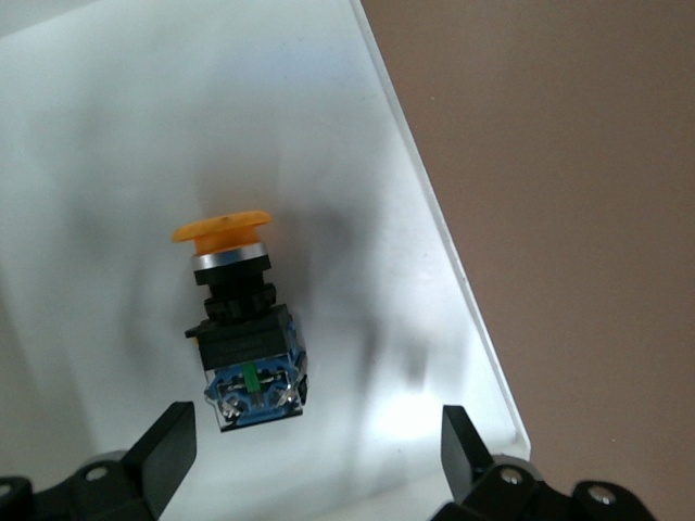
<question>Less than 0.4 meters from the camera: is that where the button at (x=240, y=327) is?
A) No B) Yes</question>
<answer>B</answer>
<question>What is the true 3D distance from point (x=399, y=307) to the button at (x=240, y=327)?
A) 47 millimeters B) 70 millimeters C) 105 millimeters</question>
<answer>B</answer>
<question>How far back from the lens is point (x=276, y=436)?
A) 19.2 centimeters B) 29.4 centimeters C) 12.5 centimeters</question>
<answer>A</answer>
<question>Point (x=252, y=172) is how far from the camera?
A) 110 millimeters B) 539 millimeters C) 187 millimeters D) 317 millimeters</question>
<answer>C</answer>
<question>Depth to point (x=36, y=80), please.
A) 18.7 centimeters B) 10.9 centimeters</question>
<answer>A</answer>
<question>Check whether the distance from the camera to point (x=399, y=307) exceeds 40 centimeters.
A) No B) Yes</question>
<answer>A</answer>
